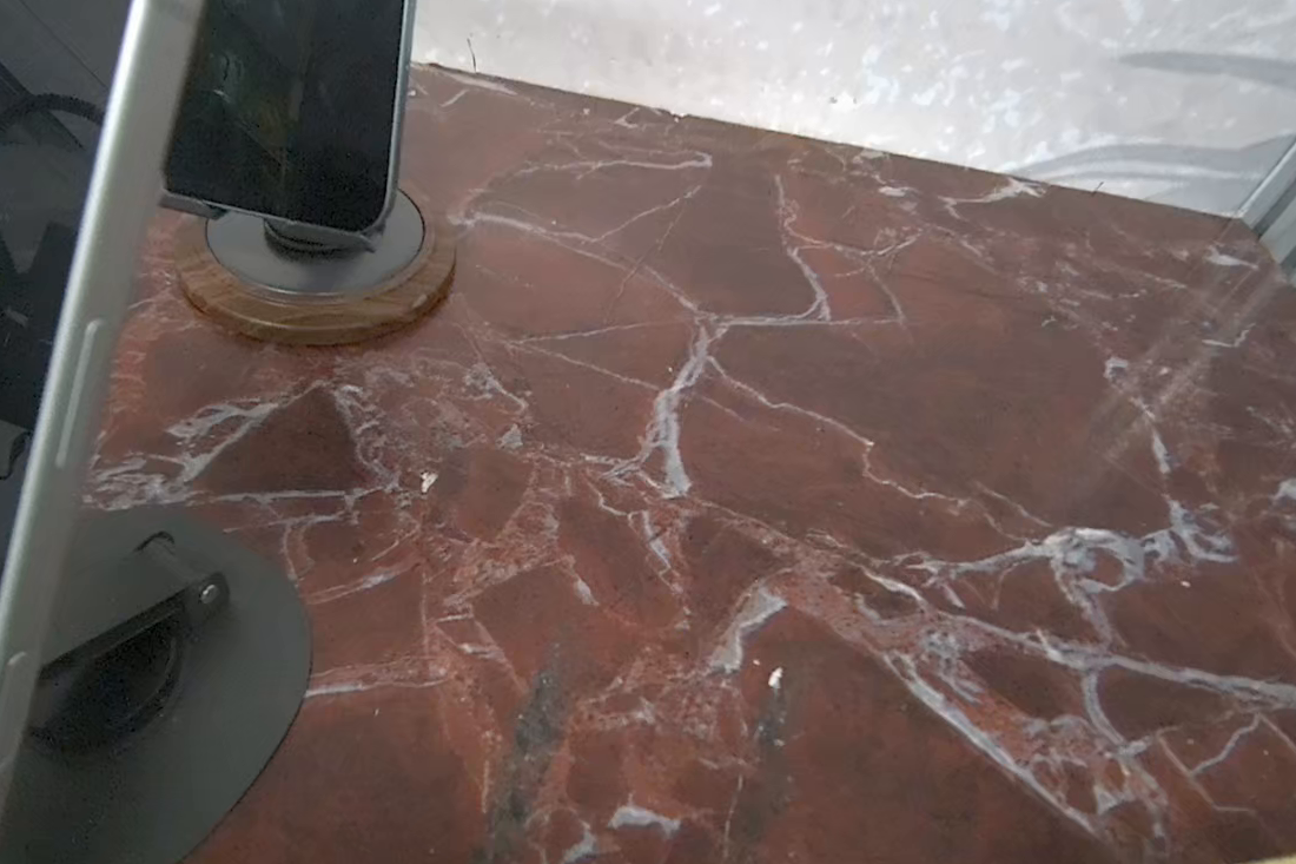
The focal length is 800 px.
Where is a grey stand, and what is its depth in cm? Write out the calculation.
Pixel: (290, 272)
Opposite edges: (221, 262), (424, 238)
Span in pixels = √((424 - 221)² + (262 - 238)²) = 204 px
Physical span ≈ 6.7 cm
Distance from the camera = focal length · physical span / span in pixels = 800 · 6.7 / 204 = 26.3 cm
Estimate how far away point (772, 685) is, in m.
0.193
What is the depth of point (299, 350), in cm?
24.8
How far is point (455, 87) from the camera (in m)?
0.370
